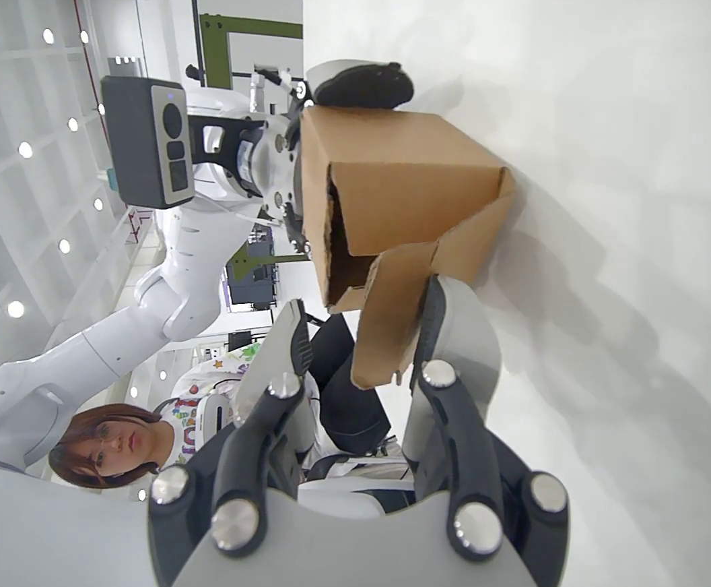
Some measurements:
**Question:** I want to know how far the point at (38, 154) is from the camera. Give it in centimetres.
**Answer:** 420.1

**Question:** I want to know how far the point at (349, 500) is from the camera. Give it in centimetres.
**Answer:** 44.9

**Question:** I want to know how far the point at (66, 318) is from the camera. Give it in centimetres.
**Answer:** 447.0

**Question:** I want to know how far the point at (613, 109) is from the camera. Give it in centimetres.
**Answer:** 9.2

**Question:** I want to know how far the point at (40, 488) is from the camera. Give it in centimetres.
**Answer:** 32.0

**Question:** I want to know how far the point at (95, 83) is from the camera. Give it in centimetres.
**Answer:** 501.7

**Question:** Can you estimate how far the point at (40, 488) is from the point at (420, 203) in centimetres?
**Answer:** 47.9

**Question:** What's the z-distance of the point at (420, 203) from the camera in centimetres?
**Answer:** 13.2

